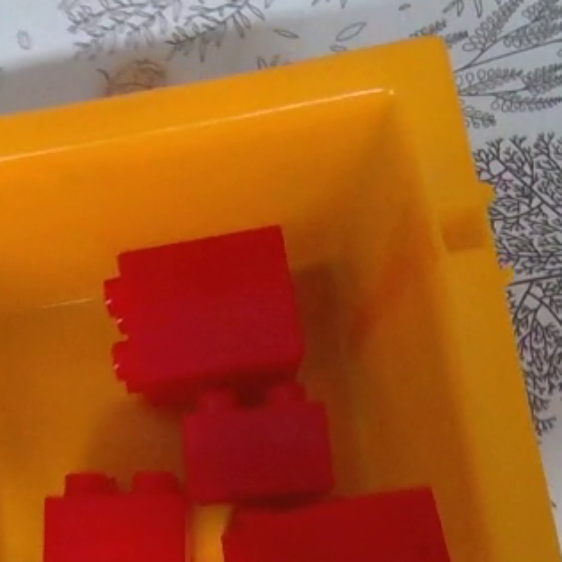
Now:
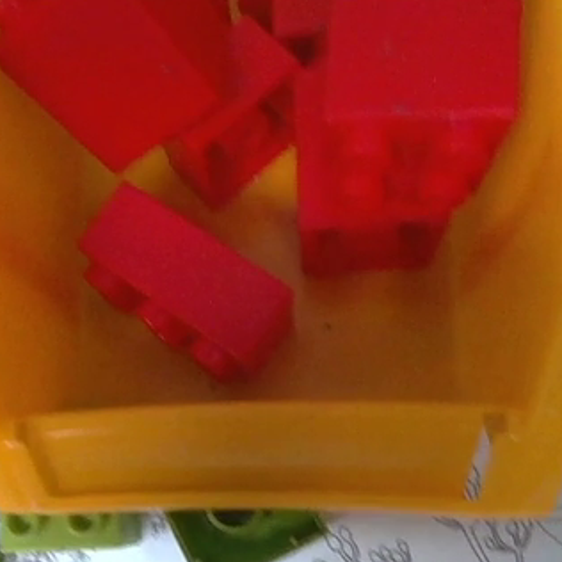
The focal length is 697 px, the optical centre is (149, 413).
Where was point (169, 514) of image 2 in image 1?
out of view
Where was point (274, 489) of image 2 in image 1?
out of view
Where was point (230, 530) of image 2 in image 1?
out of view
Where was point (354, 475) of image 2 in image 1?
out of view
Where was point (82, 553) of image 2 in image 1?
out of view
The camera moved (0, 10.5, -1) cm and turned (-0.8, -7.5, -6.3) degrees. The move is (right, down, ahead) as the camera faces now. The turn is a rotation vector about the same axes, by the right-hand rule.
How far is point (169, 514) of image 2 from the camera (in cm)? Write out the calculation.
Match in image 1: out of view, so can't triangulate
Depth: about 16.1 cm
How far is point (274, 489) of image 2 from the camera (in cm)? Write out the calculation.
Match in image 1: out of view, so can't triangulate
Depth: about 14.6 cm
